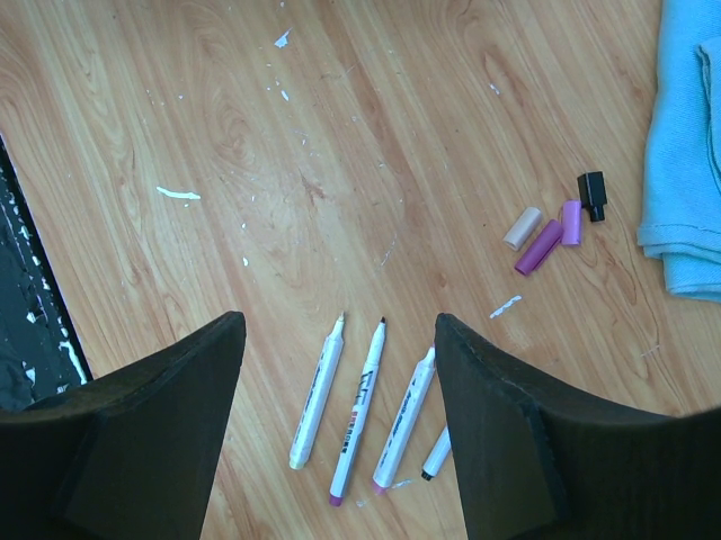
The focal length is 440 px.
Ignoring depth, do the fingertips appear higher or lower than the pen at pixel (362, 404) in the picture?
higher
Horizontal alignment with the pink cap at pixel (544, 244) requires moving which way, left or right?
right
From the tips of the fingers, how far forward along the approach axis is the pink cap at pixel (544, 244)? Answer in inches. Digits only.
5
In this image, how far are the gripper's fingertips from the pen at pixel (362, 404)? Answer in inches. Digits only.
7
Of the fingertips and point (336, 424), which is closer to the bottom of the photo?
point (336, 424)
